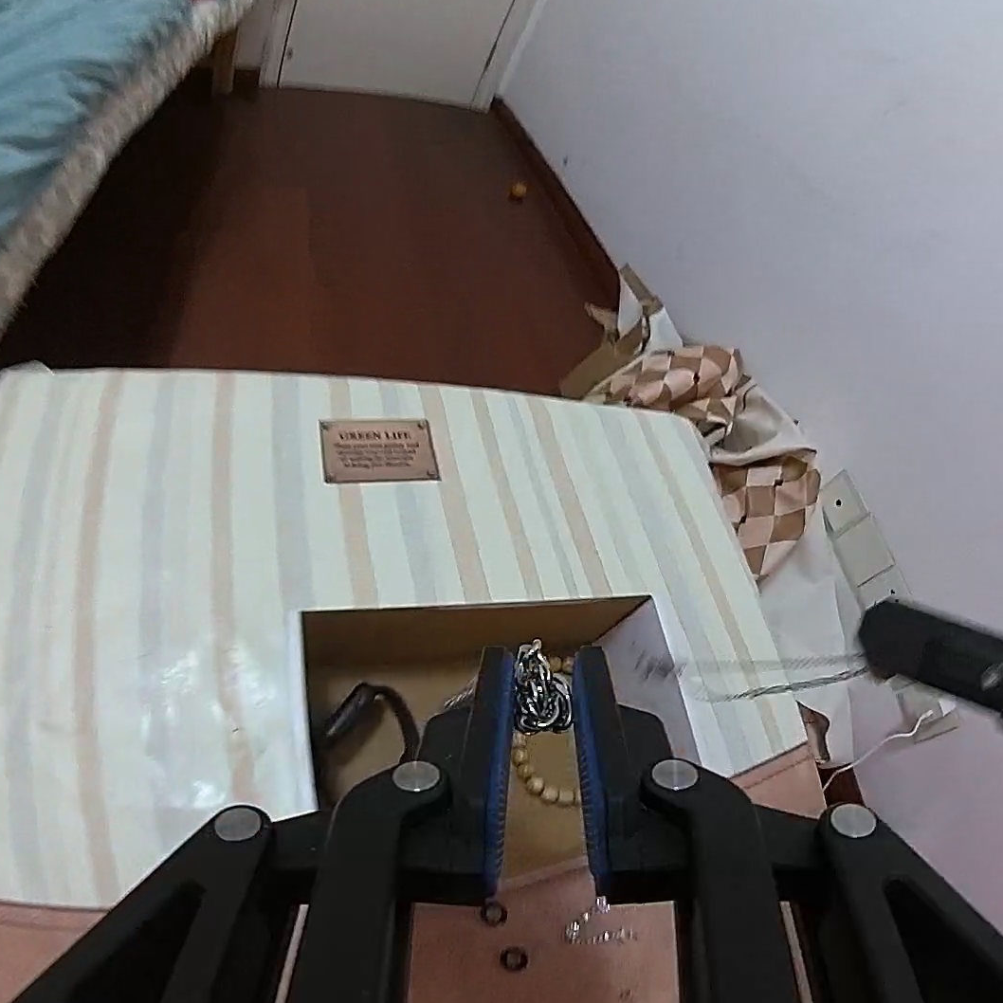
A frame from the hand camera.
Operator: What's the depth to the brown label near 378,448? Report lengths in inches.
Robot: Approx. 14 inches.
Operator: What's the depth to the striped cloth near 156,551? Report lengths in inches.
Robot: Approx. 11 inches.
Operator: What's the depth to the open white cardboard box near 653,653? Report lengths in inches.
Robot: Approx. 11 inches.
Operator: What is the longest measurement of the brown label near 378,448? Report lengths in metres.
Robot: Approx. 0.07 metres.
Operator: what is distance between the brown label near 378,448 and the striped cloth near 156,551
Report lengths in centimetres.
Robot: Approx. 16 centimetres.
